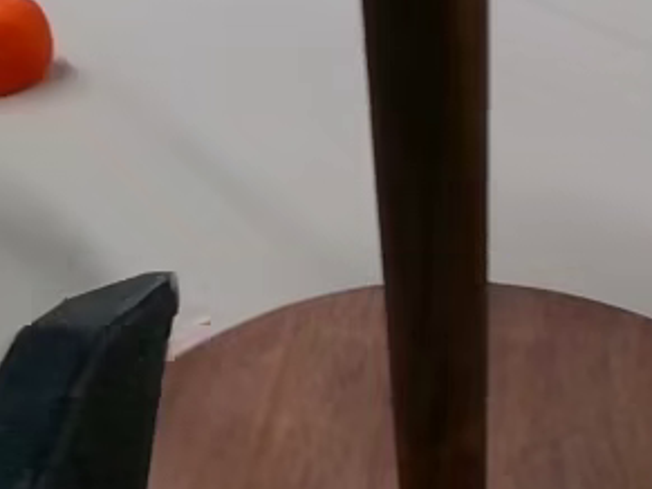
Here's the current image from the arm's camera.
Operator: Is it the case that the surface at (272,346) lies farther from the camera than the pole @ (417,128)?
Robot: yes
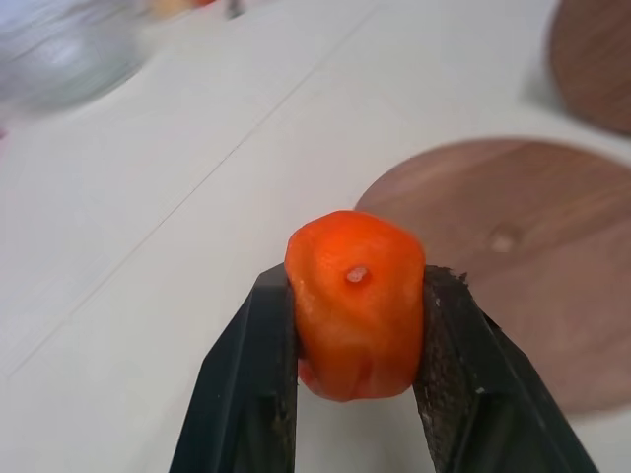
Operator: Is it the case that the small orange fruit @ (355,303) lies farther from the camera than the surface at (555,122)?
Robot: no
